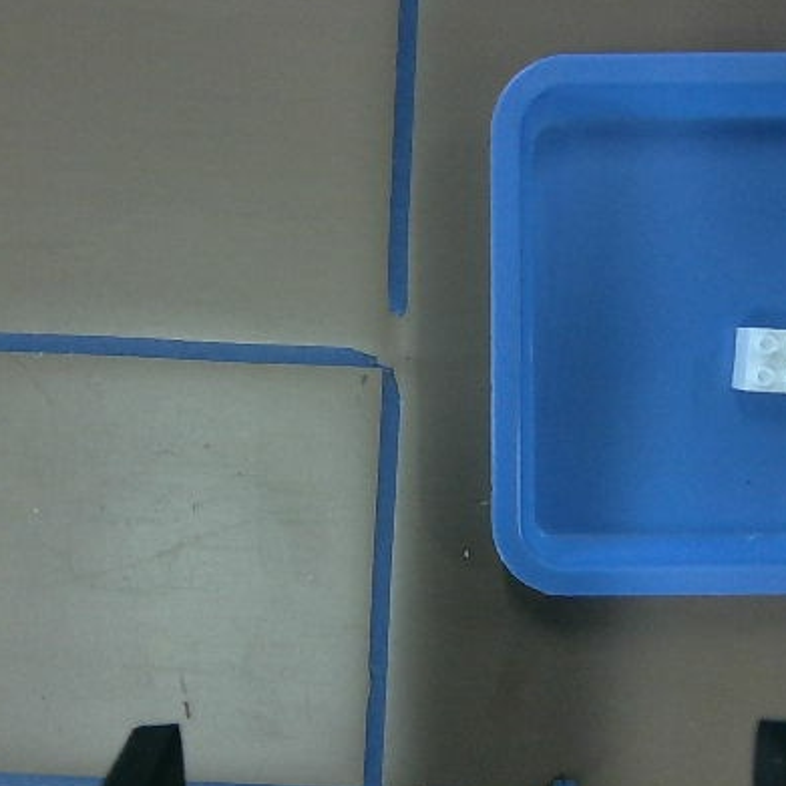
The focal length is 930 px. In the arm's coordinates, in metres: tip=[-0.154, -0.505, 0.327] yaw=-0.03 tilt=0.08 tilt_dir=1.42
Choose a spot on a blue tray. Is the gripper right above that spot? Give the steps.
Blue tray: at (684, 202)
Spot straight below the gripper: (424, 487)
Error right in the image ≈ 0.138 m
Error up in the image ≈ 0.146 m
Image right, in the arm's axes = (cos(yaw), sin(yaw)) = (cos(-0.03), sin(-0.03)) = (1.000, -0.030)
Image up, in the arm's axes = (-sin(yaw), cos(yaw)) = (0.030, 1.000)
Move = error right × image right + error up × image up = 0.138 × (1.000, -0.030) + 0.146 × (0.030, 1.000) = (0.142, 0.142) m
Goal = tip + move = (-0.154, -0.505) + (0.142, 0.142) = (-0.012, -0.363) m
Distance to move = √(0.142² + 0.142²) = 0.201 m
Lined up (within 0.02 m)? 0.201 ≥ 0.02, so no
